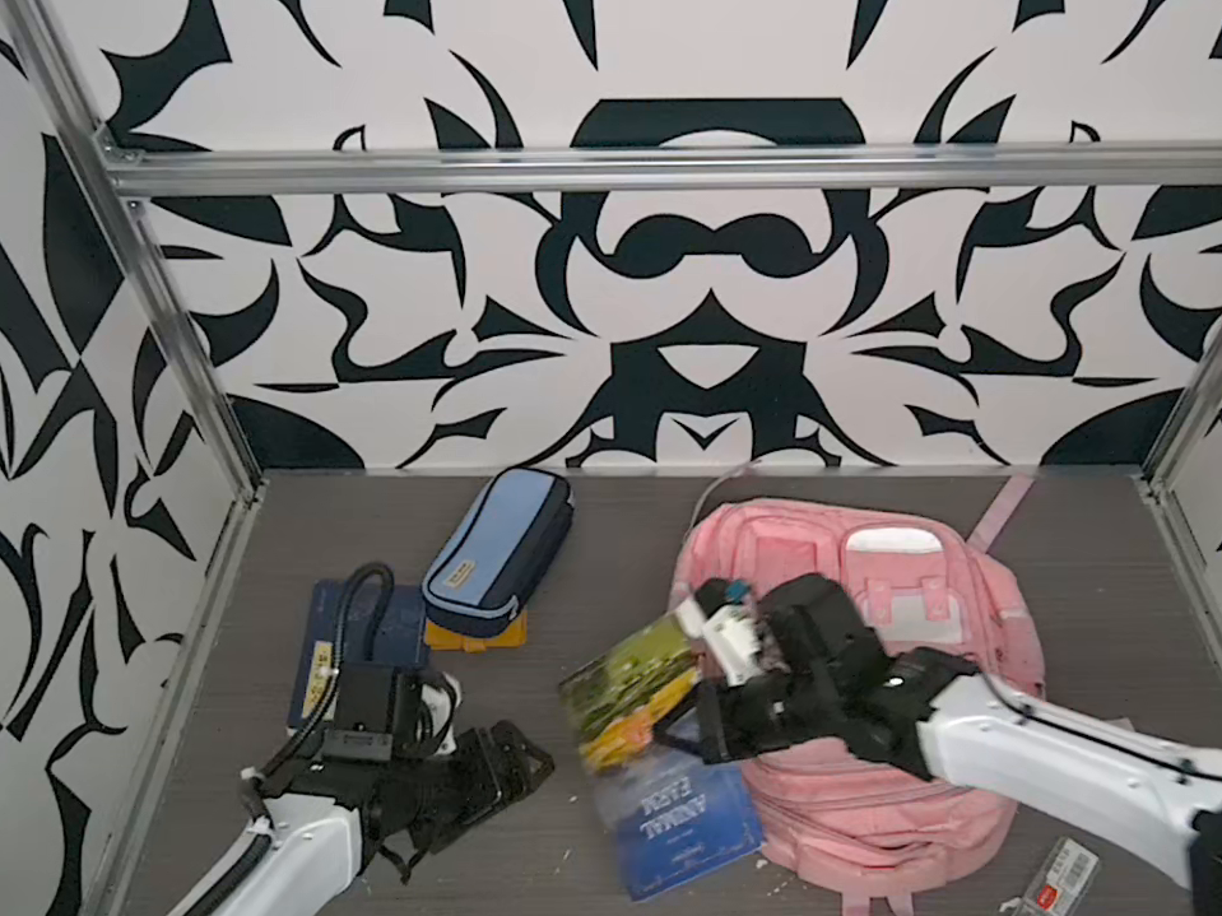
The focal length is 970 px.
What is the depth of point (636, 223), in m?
1.04
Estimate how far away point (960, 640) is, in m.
0.99
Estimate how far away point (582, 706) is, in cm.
88.3
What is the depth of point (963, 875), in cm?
88.2
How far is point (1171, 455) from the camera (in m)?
1.24
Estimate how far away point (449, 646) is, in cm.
105.8
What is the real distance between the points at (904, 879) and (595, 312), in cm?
69.5
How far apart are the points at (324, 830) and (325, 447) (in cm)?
76.9
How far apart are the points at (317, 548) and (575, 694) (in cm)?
49.5
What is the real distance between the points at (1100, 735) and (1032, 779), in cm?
4.6
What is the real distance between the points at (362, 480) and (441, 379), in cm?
19.5
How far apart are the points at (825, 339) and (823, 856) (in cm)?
60.1
